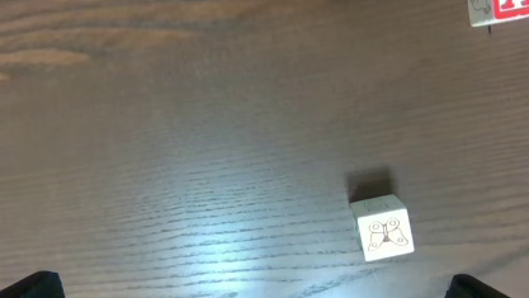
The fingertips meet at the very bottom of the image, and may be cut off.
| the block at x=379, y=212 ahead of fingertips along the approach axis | 135 millimeters |
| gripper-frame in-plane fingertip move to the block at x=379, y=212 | Right: 79 millimeters, then down: 71 millimeters |
